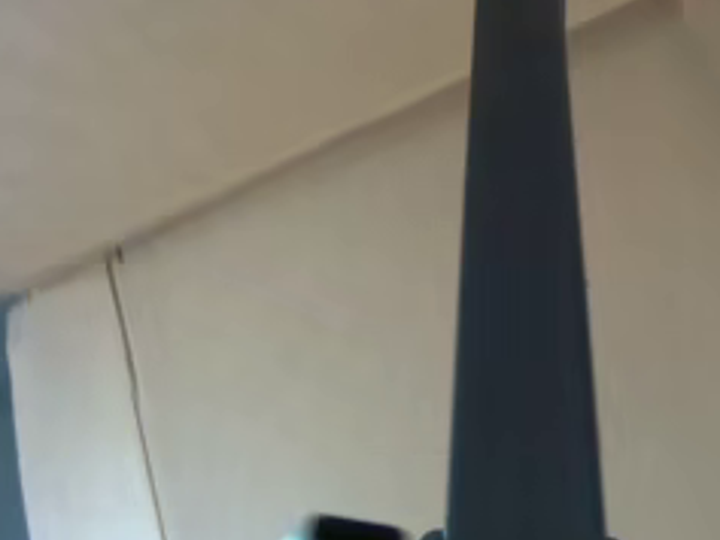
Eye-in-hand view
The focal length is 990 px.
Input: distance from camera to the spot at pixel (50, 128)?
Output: 80.6 cm
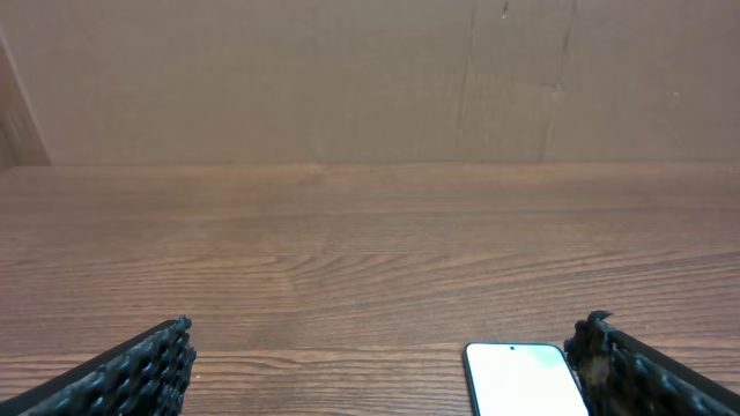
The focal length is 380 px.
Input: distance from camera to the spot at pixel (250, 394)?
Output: 26.5 cm
